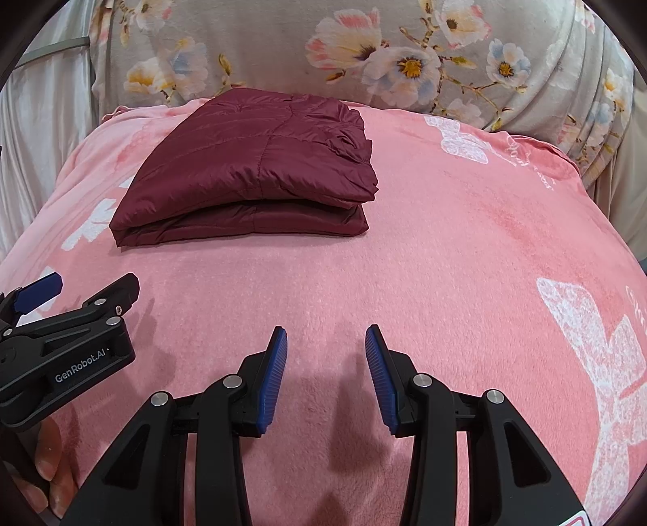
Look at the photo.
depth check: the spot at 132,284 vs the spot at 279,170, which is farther the spot at 279,170
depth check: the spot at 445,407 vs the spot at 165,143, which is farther the spot at 165,143
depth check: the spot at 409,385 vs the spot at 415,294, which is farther the spot at 415,294
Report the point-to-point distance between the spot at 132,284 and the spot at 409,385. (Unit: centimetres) 16.1 centimetres
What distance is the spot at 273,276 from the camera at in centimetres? 17.6 centimetres
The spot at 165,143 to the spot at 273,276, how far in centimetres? 21.1 centimetres
